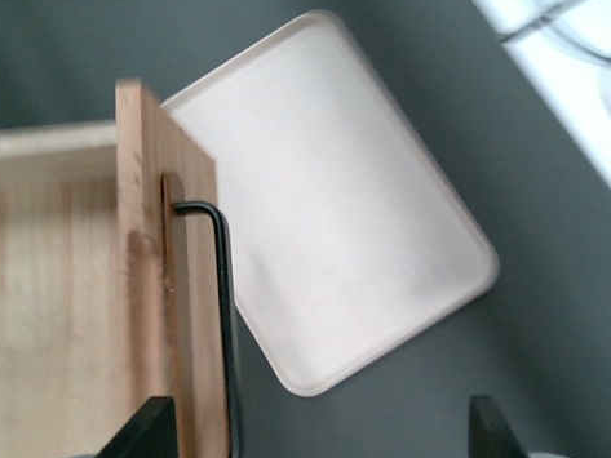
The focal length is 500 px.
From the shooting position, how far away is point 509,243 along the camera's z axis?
54.8 centimetres

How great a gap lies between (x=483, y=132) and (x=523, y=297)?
197 mm

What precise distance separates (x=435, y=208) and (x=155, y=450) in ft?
1.586

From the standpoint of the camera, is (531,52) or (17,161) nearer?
(17,161)

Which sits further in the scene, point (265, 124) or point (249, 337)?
point (265, 124)

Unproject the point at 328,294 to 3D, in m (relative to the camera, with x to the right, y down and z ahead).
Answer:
(0.027, 0.075, 0.570)

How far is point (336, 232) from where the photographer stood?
0.580m

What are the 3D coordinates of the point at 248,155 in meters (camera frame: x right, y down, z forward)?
(-0.068, -0.089, 0.612)

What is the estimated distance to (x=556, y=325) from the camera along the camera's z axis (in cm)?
52.7

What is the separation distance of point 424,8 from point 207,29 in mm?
275

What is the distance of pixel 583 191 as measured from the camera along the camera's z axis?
0.544 m

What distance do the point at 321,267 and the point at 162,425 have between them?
1.460ft

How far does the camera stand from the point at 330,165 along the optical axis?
59.4 centimetres

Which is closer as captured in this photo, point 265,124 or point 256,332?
point 256,332

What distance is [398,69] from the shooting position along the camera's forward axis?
0.600 metres

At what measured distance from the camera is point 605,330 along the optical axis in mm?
518

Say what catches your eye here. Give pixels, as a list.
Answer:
- handle (224, 337)

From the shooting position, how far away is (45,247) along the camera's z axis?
1.103 ft
